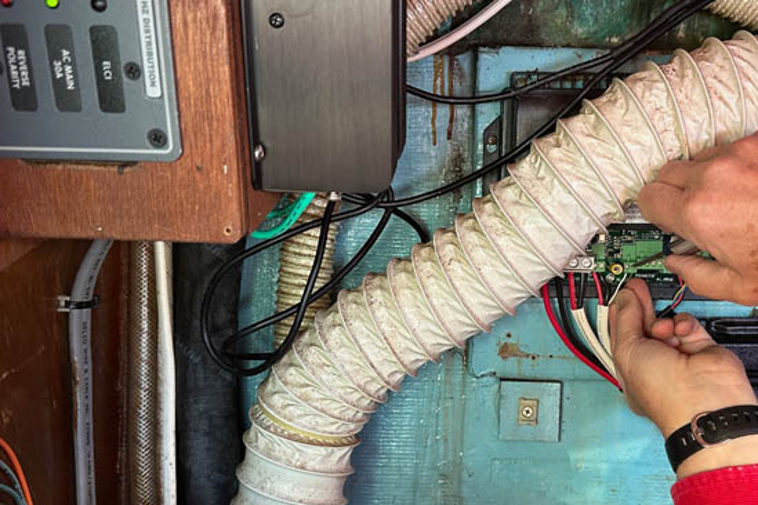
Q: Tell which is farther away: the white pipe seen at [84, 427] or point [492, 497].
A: point [492, 497]
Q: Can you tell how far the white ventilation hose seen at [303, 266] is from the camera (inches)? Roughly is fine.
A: 33 in
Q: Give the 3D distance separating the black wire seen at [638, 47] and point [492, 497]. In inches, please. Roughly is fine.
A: 18 in
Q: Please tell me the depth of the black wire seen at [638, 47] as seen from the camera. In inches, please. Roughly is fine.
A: 31 in
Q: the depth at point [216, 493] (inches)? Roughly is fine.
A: 35 in
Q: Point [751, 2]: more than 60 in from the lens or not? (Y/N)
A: N
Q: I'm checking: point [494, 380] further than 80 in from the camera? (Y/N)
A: N
